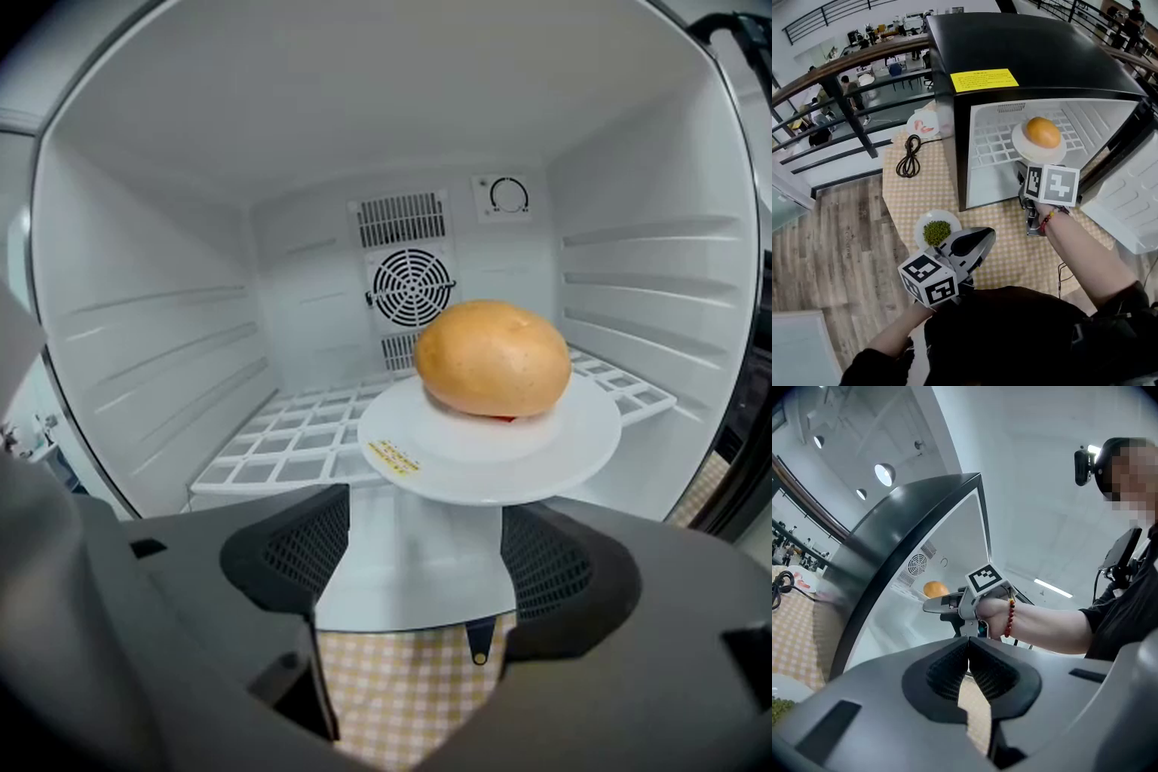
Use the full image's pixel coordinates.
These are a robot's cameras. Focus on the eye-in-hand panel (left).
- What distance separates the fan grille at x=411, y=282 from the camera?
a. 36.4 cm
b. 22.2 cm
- b. 22.2 cm
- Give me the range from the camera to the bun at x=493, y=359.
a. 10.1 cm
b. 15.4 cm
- a. 10.1 cm
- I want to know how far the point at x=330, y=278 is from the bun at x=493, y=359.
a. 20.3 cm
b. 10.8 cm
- a. 20.3 cm
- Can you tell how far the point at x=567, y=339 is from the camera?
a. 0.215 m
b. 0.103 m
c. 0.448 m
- a. 0.215 m
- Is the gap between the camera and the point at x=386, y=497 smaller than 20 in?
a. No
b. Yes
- b. Yes
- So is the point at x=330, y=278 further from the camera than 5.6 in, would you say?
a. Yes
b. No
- a. Yes
